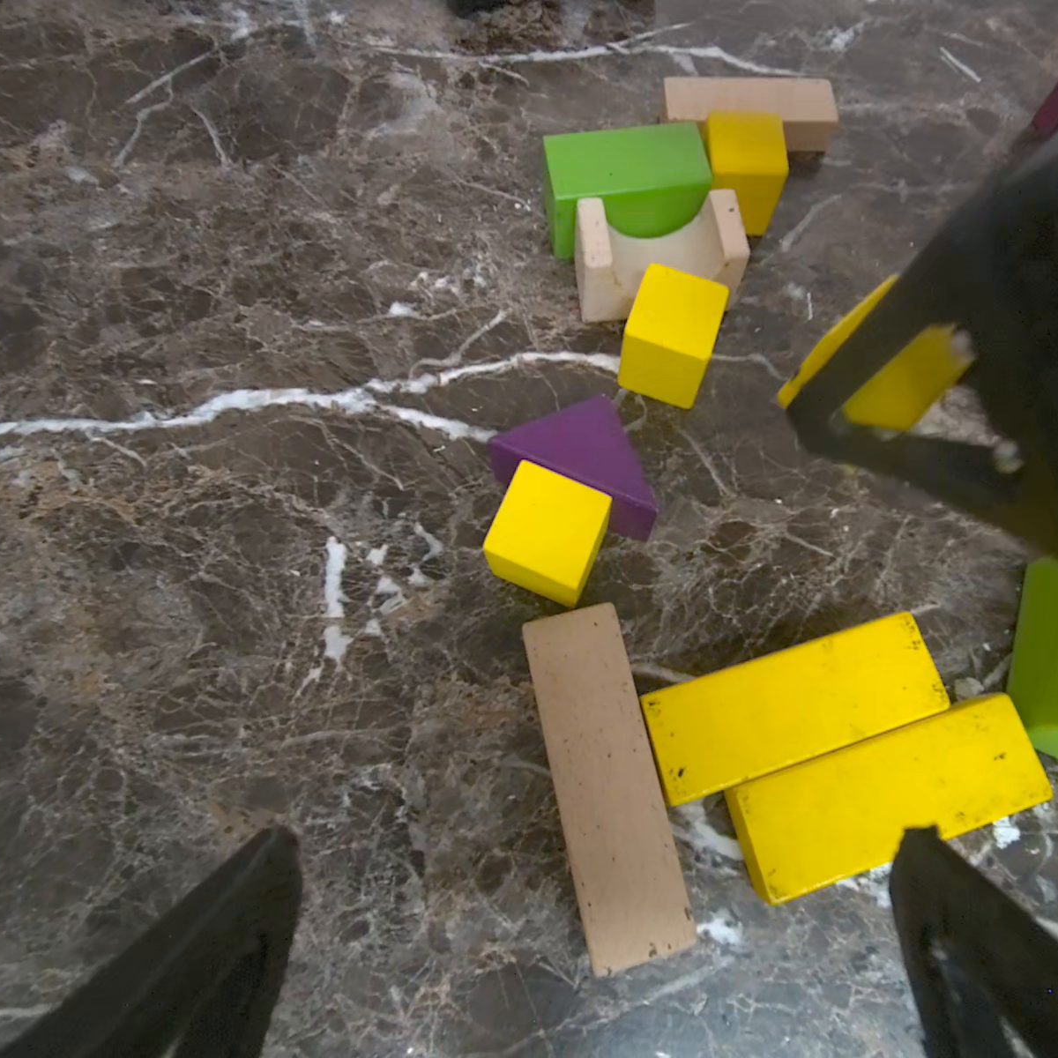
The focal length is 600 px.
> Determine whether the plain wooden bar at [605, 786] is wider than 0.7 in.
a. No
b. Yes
b.
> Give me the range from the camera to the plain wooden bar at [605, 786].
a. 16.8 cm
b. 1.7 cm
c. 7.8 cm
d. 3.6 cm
a.
